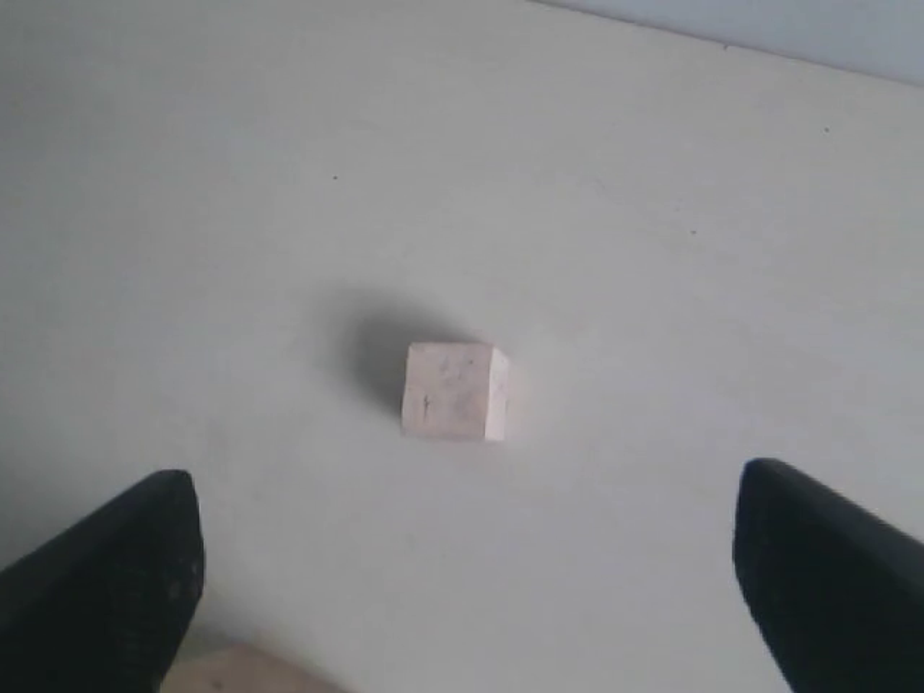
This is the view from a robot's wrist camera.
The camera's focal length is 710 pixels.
* **the small wooden cube at (456, 381) approach depth from the fingertips (centimeters):** 19
